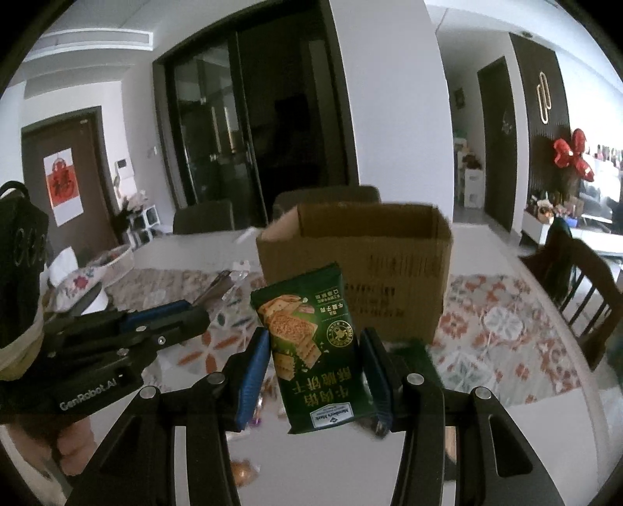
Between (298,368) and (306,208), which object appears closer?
(298,368)

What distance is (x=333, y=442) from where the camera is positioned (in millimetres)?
195

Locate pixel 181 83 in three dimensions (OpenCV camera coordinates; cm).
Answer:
(-111.3, -153.2, 131.6)

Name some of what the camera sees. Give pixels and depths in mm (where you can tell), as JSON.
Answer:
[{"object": "open brown cardboard box", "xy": [374, 264], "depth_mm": 250}, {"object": "wooden chair", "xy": [583, 279]}, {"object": "green biscuit packet", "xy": [312, 341], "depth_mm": 112}]

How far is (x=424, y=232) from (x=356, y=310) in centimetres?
17.3

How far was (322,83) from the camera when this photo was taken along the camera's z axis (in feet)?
4.05

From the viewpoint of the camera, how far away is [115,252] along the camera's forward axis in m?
0.74

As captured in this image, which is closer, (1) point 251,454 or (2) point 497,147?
(1) point 251,454

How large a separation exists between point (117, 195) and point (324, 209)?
2.35 m

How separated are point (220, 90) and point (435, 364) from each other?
2004 millimetres

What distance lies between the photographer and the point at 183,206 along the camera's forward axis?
1846 mm

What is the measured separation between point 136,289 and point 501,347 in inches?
33.03

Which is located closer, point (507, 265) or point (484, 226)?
point (507, 265)

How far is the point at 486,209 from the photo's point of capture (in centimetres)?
272.6

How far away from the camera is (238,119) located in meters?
1.43

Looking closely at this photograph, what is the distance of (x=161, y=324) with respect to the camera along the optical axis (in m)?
0.11

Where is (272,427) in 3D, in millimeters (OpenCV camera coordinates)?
(-47, 175, 217)

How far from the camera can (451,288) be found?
38.1 cm
